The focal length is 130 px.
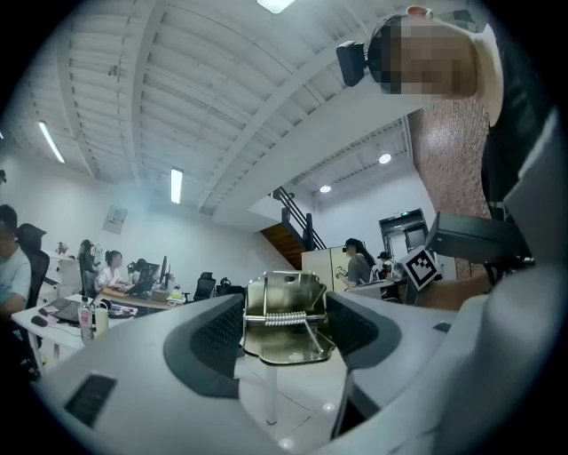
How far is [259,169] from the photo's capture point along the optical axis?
8.741 feet

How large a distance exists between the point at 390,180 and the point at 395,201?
1526 millimetres

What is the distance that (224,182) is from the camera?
3292mm

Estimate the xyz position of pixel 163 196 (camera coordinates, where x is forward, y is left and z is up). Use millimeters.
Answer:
(3467, 3928, 910)

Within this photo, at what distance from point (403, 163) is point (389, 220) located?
13.612 feet

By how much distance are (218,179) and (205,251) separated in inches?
106.47

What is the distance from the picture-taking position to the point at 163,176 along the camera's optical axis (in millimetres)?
2775

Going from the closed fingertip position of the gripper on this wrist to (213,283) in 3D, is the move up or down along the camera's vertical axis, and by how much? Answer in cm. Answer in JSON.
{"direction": "down", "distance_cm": 158.2}

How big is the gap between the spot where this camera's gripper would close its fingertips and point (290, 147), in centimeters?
241.4

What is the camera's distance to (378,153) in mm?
6964

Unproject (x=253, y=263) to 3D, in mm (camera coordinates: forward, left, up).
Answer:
(5419, 1297, -1621)

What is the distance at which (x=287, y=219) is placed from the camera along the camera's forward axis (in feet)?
17.04

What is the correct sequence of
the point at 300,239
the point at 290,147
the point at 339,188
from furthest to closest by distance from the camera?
the point at 339,188
the point at 300,239
the point at 290,147

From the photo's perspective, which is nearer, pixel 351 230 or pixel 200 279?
pixel 200 279

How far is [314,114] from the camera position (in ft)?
5.49

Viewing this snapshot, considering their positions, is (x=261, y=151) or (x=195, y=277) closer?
(x=261, y=151)

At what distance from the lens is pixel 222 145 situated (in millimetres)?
2217

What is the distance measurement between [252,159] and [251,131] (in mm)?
845

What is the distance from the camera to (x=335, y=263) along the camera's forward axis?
4.03 metres

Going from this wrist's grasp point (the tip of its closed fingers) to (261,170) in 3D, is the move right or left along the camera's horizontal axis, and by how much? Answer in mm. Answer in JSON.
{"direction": "left", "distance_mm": 484}

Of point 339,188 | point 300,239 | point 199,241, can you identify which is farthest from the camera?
point 339,188

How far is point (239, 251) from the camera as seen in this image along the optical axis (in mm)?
5125

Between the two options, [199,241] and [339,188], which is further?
[339,188]

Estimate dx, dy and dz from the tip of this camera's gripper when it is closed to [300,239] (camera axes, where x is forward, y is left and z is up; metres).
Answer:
(5.458, -0.662, -0.564)

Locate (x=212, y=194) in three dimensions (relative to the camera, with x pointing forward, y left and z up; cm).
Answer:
(375.5, 218.5, 93.2)

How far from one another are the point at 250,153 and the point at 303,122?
117.7 cm

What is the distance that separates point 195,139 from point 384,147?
959.1 centimetres
